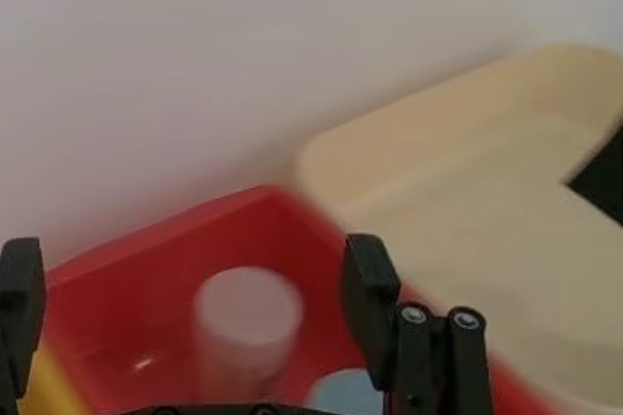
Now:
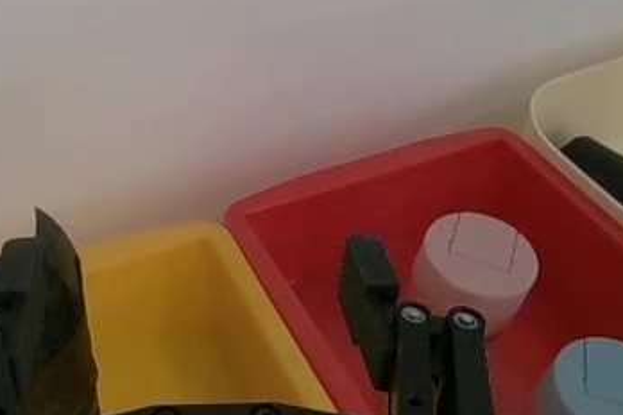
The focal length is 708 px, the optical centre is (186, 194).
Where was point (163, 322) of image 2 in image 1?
out of view
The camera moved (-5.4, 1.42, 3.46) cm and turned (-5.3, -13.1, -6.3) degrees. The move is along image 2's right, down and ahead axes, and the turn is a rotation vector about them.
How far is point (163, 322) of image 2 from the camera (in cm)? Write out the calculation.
Match in image 1: out of view, so can't triangulate
Depth by eye ≈ 37.0 cm
